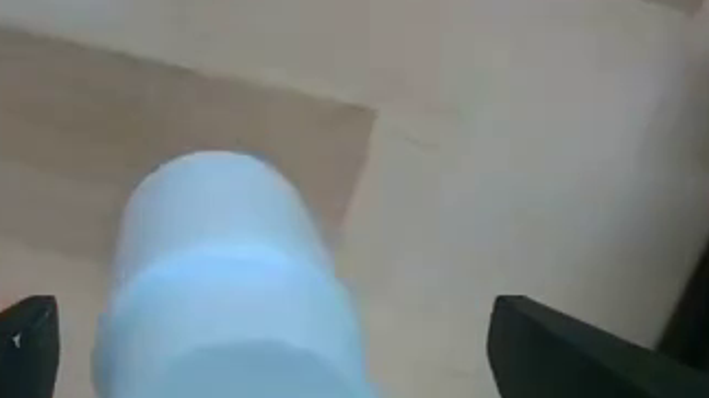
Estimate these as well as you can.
Query: How far off is the small white bottle at (235,348) from whoever took this picture?
(A) 3.1in
(B) 1.8in
Result: (A) 3.1in
Query: Looking at this photo, what's the depth of the surface at (629,108)?
(A) 3.8in
(B) 6.4in
(C) 10.9in
(D) 18.5in
Result: (B) 6.4in
Query: Kindly provide the distance between the surface at (561,145) and the small white bottle at (235,348).
(A) 6.0in
(B) 2.8in
(C) 8.9in
(D) 4.1in
Result: (D) 4.1in
Query: Is the camera closer to the surface at (82,112) than to the surface at (655,232)?
(A) No
(B) Yes
Result: (B) Yes
Query: Distance from the surface at (596,151) to the surface at (180,92)?
(A) 3.6in
(B) 2.3in
Result: (A) 3.6in
Query: What's the distance from my viewpoint to the surface at (180,92)?
(A) 11.8in
(B) 5.4in
(C) 2.5in
(D) 25.6in
Result: (B) 5.4in
Query: So how far is the surface at (699,200) from the surface at (629,108)?
(A) 2.2in
(B) 4.0in
(C) 0.6in
(D) 1.2in
Result: (D) 1.2in
Query: How distant is the surface at (82,112) from the surface at (655,232)?
(A) 7.8in
(B) 5.1in
Result: (B) 5.1in
